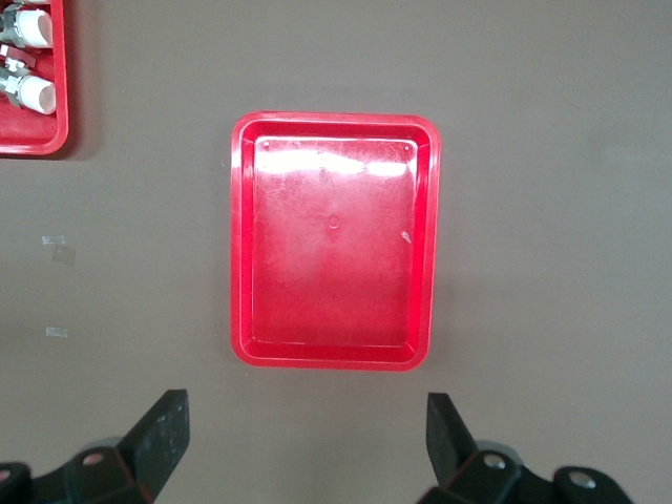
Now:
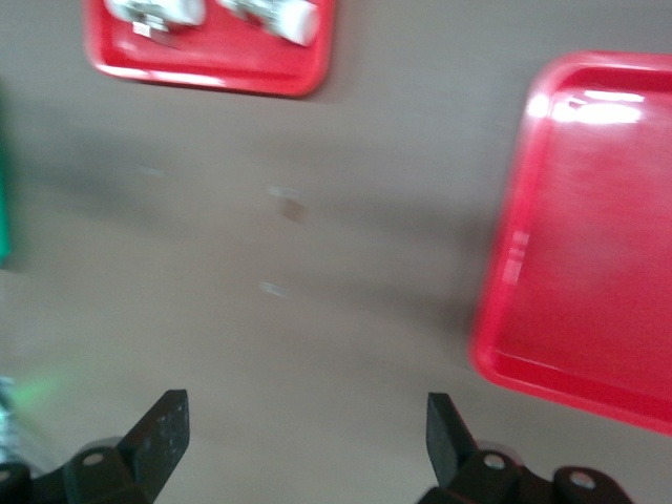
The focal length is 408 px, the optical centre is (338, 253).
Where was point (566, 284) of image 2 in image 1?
[290, 276]
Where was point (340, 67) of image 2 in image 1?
[88, 131]
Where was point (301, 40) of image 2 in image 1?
[43, 110]
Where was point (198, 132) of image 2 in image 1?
out of view
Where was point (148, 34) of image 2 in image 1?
out of view
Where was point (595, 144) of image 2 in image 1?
[284, 172]
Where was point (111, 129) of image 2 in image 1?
out of view
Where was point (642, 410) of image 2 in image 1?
[356, 357]
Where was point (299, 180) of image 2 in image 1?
[66, 227]
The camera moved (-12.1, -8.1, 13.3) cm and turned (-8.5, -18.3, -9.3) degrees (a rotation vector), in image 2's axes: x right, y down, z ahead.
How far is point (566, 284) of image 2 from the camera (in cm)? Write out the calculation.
In image 1: (290, 276)
Lens distortion: small
Corrected for the turn = (290, 276) rotated by (8.5, 18.3, 9.3) degrees = (423, 218)
Shift in x = 423 - 566 = -143 px
Pixels from centre = 423 - 338 = 85 px
Depth = (focal length × move right - pixels from centre × move ahead) / shift = (408 × (-12.1) - 85 × 13.3) / (-143) = (-4936.8 - 1130.5) / (-143) = -6067.3 / (-143) = 42.4 cm
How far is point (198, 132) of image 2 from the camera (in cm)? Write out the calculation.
In image 1: out of view, so can't triangulate
Depth by eye ≈ 53.5 cm
